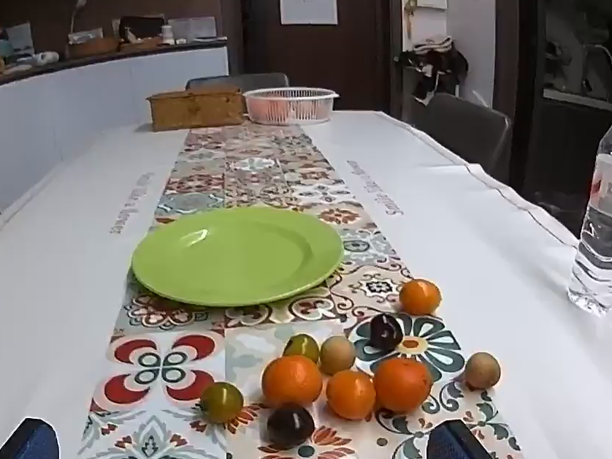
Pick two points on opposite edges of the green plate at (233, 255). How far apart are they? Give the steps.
Actual size ≈ 21.4 cm
Edges: (132, 264), (342, 249)
Apparent size = sqrt((342 - 132)^2 + (264 - 249)^2) = 211 px
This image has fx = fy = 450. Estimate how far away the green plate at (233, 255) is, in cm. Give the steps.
Depth = focal length * actual size / apparent size = 450 * 21.4 / 211 = 45.6 cm
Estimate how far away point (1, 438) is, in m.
0.278
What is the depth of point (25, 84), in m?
1.643
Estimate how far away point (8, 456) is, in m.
0.085
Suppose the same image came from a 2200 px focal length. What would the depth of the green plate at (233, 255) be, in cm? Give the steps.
Depth = focal length * actual size / apparent size = 2200 * 21.4 / 211 = 223.1 cm
